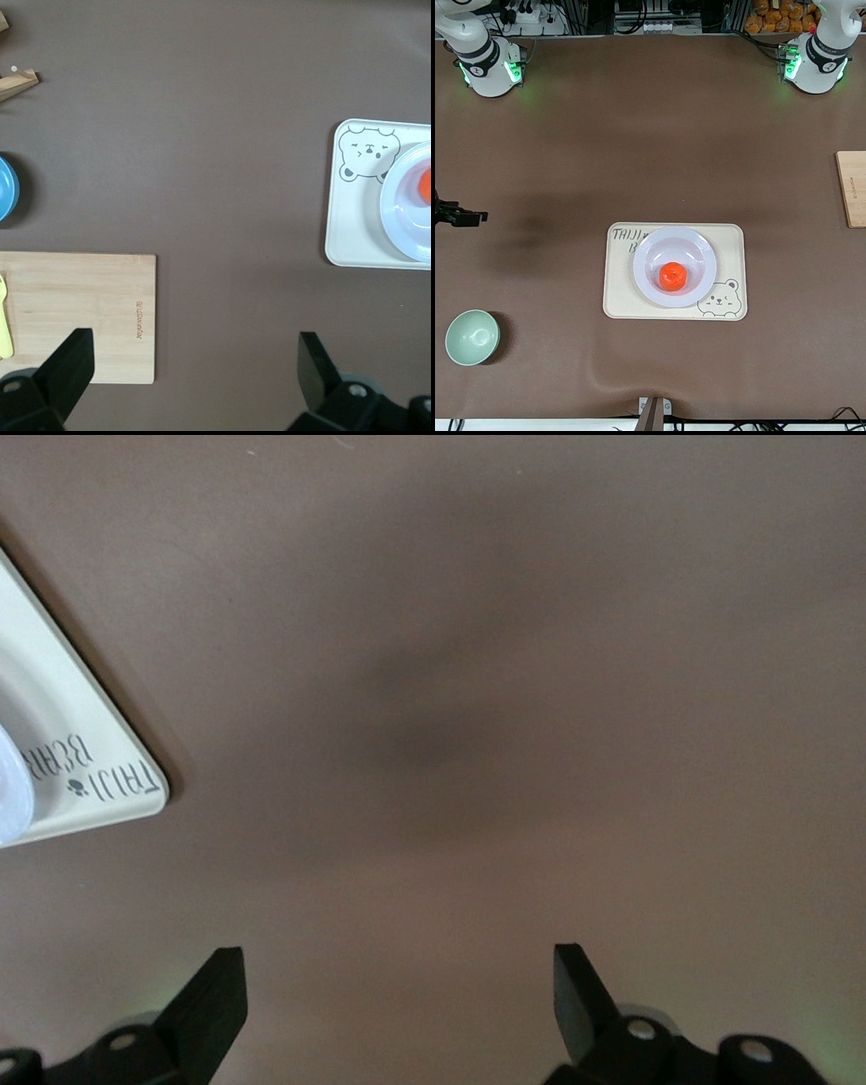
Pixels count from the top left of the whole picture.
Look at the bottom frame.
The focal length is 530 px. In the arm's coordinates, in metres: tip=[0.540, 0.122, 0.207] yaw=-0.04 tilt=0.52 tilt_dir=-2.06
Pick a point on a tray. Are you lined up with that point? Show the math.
Tray: at (81, 762)
Going straight down, the gripper lands at: (493, 677)
Error right in the picture ≈ -0.355 m
Error up in the picture ≈ -0.106 m
Picture right, in the arm's axes = (cos(yaw), sin(yaw)) = (cos(-0.04), sin(-0.04)) = (0.999, -0.040)
Picture up, in the arm's axes = (-sin(yaw), cos(yaw)) = (0.040, 0.999)
Move = error right × picture right + error up × picture up = -0.355 × (0.999, -0.040) + (-0.106) × (0.040, 0.999) = (-0.359, -0.092) m
New position = tip + move = (0.540, 0.122) + (-0.359, -0.092) = (0.181, 0.030) m
Length of the move = √((-0.359)² + (-0.092)²) = 0.371 m
Lined up (within 0.02 m)? 0.371 ≥ 0.02, so no
